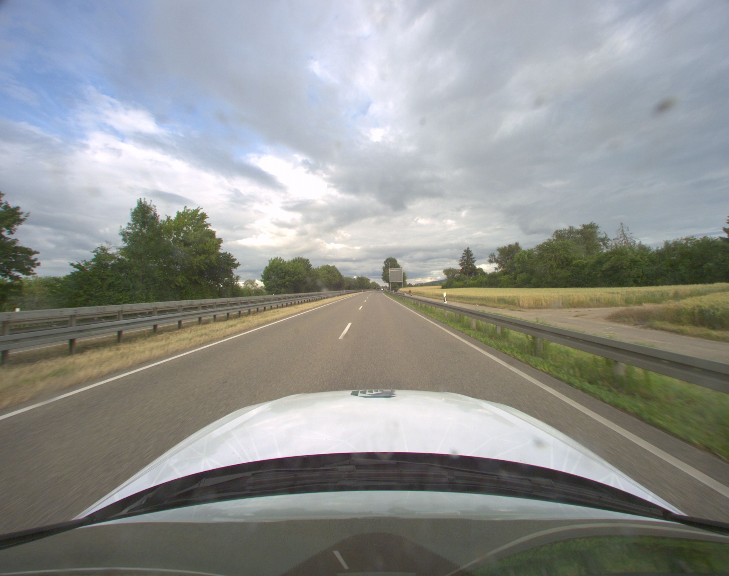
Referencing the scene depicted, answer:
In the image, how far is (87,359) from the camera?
6.11 metres

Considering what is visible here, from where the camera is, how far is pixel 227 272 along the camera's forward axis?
113ft

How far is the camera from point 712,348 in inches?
327

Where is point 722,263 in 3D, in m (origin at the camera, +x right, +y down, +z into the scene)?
(37.16, -2.42, 28.72)

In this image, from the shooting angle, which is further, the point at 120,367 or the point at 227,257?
the point at 227,257

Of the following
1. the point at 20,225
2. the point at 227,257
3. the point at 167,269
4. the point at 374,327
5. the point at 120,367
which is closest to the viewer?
the point at 120,367

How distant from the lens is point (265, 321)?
12869 millimetres

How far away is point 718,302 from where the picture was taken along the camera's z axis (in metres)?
11.2

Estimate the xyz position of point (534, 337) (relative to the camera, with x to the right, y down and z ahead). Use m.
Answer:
(3.71, 1.13, 6.14)

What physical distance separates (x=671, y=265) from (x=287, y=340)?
47757 mm

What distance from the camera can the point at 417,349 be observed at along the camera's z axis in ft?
21.6

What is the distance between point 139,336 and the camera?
32.7 ft

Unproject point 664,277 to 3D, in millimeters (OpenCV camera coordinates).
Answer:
(37196, -1105, 34377)

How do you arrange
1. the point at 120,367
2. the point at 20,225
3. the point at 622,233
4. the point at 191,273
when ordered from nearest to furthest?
1. the point at 120,367
2. the point at 20,225
3. the point at 191,273
4. the point at 622,233

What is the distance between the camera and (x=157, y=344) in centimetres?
749

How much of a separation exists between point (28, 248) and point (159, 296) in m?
11.2

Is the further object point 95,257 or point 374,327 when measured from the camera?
point 95,257

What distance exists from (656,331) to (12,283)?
3221 centimetres

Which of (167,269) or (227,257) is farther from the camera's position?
(227,257)

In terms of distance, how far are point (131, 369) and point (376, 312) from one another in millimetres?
12447

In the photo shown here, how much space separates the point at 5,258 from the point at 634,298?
40.6 m

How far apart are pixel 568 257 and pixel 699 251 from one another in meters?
26.4

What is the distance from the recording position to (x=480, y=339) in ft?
25.7
